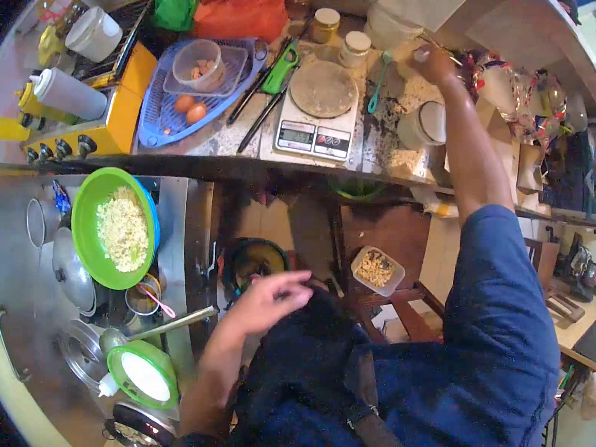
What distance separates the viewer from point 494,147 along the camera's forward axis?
0.478 metres

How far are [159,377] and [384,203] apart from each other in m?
0.949

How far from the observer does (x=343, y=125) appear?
439 millimetres

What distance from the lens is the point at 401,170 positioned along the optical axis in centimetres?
47.8

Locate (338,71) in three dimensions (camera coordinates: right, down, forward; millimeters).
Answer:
(81, -323, 419)

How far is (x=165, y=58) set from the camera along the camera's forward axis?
358mm

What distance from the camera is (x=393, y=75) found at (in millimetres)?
449

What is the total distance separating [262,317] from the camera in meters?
0.317

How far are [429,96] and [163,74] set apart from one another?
2.067 ft

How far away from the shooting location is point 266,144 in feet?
1.517

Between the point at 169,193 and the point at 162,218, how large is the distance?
0.061 m

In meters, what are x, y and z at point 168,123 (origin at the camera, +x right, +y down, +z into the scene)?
(-0.292, -0.221, 0.435)

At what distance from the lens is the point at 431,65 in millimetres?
323

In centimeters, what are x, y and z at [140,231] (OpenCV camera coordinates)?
(-33.1, 1.6, 41.2)

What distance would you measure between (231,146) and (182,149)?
11.4 cm

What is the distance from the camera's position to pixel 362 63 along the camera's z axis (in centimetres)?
44.2
